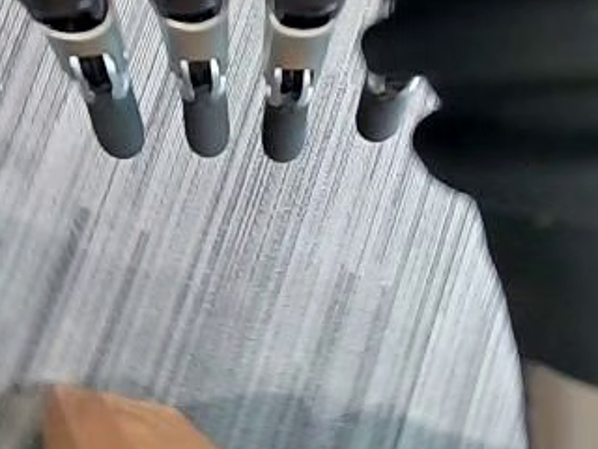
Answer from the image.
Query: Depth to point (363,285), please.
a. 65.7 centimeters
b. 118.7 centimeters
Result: a
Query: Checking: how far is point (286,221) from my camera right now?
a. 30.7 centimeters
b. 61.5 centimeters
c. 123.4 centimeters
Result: b
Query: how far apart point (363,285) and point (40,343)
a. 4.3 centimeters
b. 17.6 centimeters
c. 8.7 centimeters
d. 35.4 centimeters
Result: d
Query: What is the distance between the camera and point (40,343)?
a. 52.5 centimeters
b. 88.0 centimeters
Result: a
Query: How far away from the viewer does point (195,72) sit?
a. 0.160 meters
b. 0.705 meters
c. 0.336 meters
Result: a
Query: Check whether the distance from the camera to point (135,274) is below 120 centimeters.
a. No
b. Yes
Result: b
